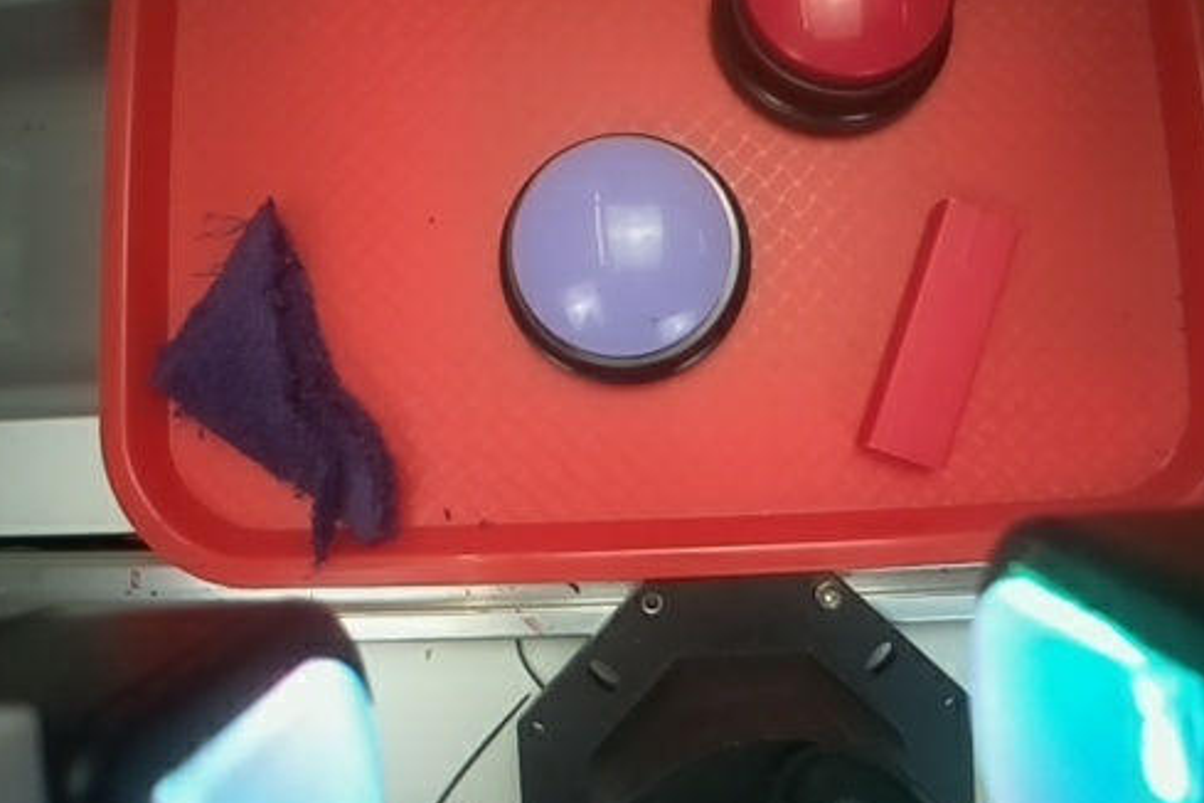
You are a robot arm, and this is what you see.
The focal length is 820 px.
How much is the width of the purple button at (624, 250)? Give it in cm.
roughly 7.8 cm

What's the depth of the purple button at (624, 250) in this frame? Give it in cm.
25.9 cm, roughly.

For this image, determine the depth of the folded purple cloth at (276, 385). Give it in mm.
The folded purple cloth at (276, 385) sits about 263 mm away.

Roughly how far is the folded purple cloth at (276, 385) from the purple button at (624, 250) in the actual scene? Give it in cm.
roughly 12.3 cm

